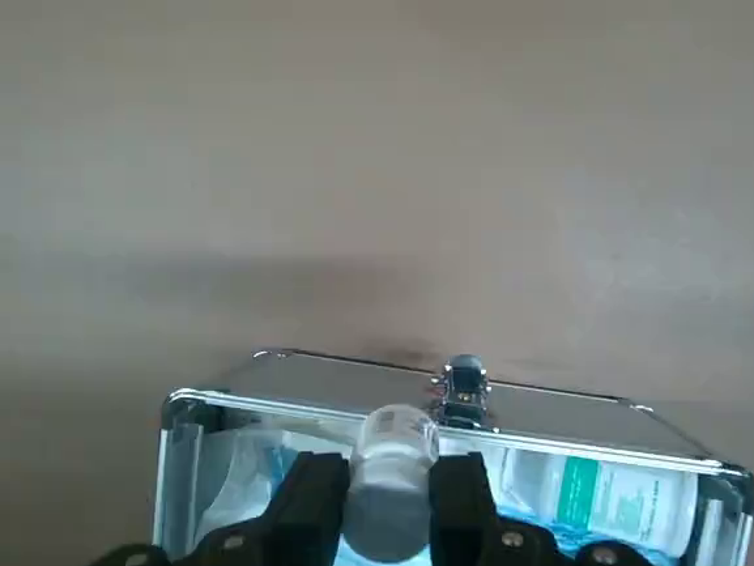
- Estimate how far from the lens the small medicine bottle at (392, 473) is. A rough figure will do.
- 13 cm.
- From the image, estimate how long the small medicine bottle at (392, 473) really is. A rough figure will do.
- 5 cm.
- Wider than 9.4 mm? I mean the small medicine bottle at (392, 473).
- Yes.
